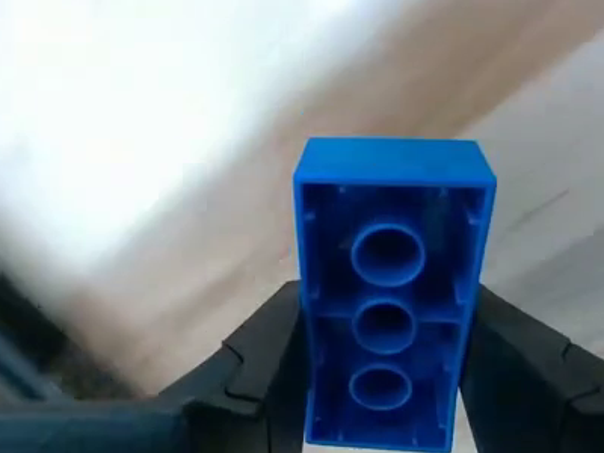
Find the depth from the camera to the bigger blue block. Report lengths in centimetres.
8.6 centimetres
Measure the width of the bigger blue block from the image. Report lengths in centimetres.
3.0 centimetres
